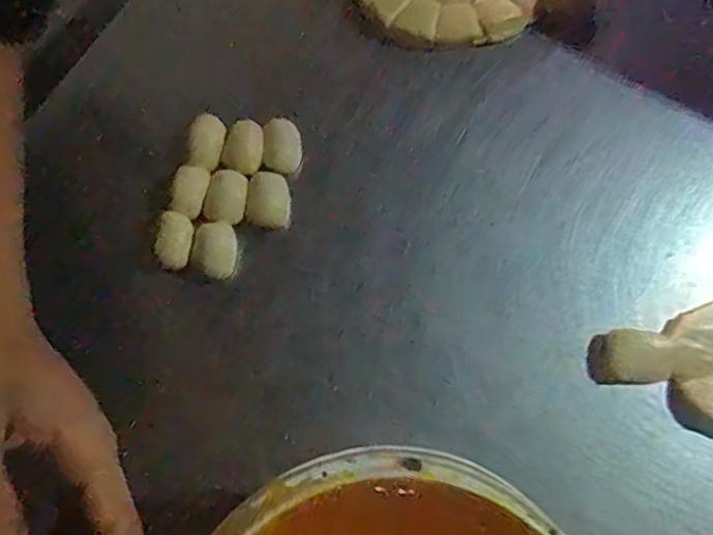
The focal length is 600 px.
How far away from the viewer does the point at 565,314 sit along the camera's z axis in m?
0.494

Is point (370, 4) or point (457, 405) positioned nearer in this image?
point (457, 405)

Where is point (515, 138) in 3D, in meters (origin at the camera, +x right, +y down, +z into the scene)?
(0.140, -0.115, 0.531)

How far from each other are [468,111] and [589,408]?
269 millimetres

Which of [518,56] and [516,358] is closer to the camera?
[516,358]

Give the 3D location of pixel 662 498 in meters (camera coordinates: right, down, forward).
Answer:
(0.225, 0.169, 0.468)

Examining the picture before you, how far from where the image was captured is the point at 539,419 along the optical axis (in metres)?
0.474

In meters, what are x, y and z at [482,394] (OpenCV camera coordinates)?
(0.097, 0.097, 0.478)

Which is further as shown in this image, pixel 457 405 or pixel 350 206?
pixel 350 206

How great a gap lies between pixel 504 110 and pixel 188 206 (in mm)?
290

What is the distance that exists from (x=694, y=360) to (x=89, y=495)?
0.439 metres

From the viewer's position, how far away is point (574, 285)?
1.649 feet

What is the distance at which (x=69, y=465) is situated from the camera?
0.237 m

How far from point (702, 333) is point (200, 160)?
1.376 feet

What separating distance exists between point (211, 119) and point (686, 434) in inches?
17.70

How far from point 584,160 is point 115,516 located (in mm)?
453

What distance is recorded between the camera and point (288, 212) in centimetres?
50.1

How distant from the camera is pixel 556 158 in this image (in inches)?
20.67

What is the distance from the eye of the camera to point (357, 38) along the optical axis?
0.547 metres

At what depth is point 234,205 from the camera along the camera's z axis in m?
0.495

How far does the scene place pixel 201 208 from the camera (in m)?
0.486
